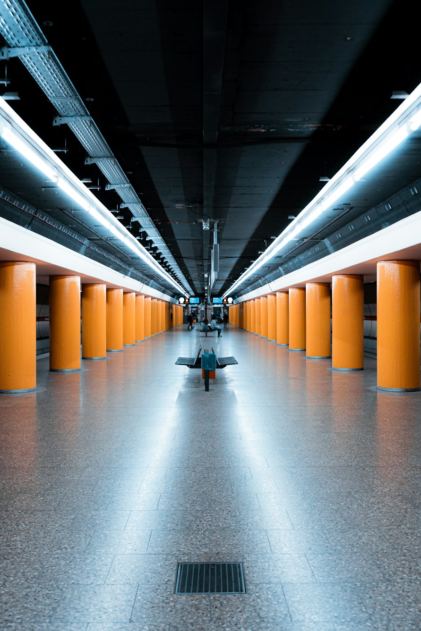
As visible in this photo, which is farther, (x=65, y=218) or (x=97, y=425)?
(x=65, y=218)

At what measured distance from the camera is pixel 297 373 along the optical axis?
12227mm

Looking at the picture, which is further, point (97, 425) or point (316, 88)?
point (97, 425)

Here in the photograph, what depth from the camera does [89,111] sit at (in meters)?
5.78

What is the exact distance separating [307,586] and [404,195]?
8522 mm

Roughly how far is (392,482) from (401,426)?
2.31 metres

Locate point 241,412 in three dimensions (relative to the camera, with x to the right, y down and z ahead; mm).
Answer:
(486, 1508, 7300)

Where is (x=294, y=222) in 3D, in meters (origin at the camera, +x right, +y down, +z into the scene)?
(1.98, -2.18, 10.93)

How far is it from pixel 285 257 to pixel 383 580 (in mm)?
17775

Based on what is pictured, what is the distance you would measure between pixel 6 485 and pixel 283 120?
5.43 metres

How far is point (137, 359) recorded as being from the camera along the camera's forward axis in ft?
51.8

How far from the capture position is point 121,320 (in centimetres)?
1983

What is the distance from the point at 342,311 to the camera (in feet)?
42.5

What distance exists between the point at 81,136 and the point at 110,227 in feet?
13.9

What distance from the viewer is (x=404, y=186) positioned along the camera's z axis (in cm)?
932

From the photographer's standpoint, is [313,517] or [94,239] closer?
[313,517]

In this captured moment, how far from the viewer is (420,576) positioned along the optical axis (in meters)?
2.68

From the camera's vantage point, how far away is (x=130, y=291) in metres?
23.3

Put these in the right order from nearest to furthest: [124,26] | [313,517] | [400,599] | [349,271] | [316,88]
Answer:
[400,599]
[313,517]
[124,26]
[316,88]
[349,271]

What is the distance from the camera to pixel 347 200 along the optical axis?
10.2 meters

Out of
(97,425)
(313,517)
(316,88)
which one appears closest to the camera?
(313,517)

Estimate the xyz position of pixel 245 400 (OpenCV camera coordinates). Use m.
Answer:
(0.62, 1.51, 8.31)

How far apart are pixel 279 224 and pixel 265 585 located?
1243cm
